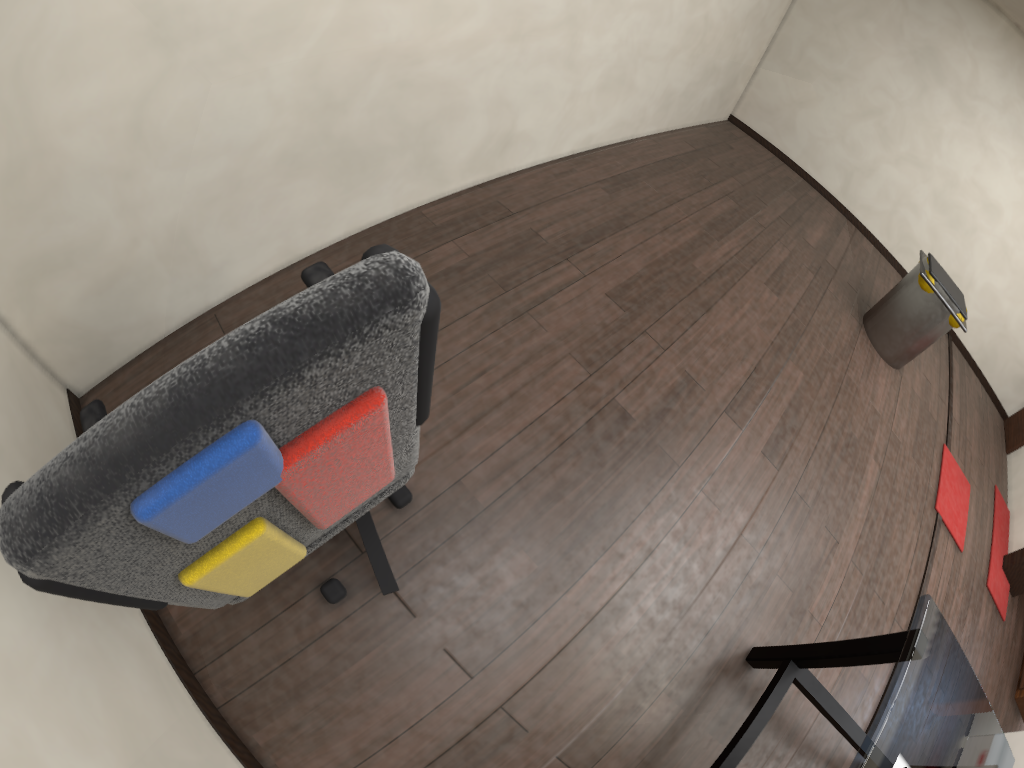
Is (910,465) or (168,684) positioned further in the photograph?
(910,465)

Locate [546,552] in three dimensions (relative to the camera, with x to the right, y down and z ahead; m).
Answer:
(0.114, 0.559, 1.398)

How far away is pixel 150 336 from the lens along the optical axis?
4.546ft

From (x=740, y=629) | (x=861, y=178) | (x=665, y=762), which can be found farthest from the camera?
(x=861, y=178)

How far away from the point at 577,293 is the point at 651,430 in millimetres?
715

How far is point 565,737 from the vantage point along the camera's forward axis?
42.90 inches

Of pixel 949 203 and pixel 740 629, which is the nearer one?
pixel 740 629

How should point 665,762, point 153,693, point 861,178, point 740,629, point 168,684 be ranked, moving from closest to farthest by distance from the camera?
point 153,693, point 168,684, point 665,762, point 740,629, point 861,178

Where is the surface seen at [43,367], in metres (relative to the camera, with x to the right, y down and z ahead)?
(-1.758, -0.062, 0.996)

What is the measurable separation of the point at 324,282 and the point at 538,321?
1.540 m

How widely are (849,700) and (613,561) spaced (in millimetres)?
1464

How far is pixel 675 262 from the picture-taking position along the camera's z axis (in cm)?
229.8

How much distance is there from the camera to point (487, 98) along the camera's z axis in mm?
1785

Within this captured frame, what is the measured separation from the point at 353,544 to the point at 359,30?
5.615 ft

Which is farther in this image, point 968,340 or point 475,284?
point 968,340

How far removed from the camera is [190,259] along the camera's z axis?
1.320 m

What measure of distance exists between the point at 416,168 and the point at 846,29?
4364 mm

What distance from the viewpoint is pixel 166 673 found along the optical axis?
80.4 cm

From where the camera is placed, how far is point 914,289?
6.834ft

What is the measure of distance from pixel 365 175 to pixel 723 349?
1.865 meters

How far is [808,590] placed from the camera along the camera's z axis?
1487 millimetres

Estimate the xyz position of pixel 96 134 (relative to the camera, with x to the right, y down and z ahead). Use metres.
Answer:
(-1.177, -0.707, 0.714)

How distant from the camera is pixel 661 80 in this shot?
256.8cm
